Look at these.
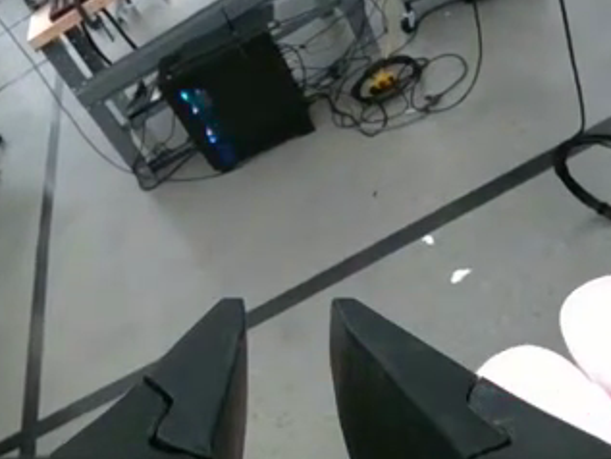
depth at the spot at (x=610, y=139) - 1.61 metres
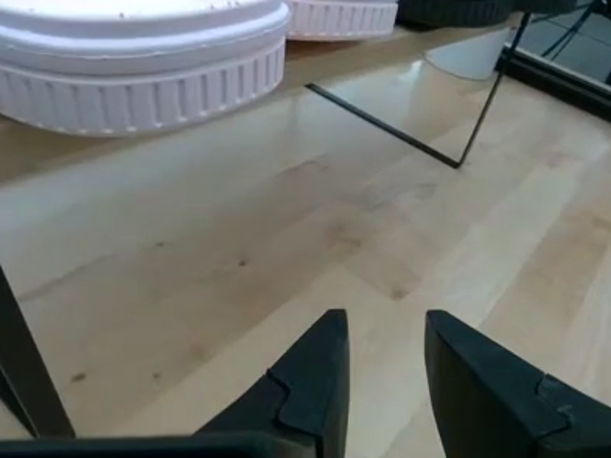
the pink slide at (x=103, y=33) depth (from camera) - 0.10 metres
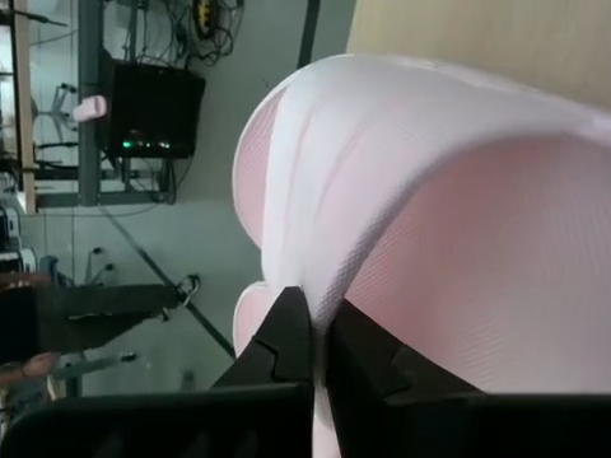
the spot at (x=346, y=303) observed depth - 0.10 metres
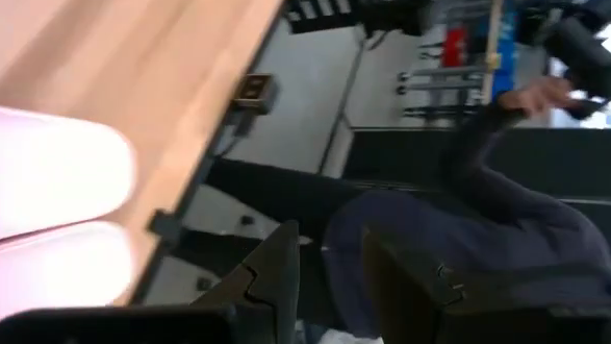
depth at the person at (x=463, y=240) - 0.63 metres
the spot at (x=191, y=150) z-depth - 0.38 metres
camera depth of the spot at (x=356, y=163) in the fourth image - 2.46 metres
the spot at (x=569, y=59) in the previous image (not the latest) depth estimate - 0.14 metres
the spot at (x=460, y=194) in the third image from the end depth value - 0.43 metres
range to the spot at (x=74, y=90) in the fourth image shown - 0.26 metres
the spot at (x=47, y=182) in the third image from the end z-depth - 0.35 metres
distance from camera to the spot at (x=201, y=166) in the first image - 2.69 metres
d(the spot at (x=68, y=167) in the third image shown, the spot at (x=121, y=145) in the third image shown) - 0.63 metres
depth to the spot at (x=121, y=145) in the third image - 2.05 metres
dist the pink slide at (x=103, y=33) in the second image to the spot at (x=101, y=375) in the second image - 0.19 metres
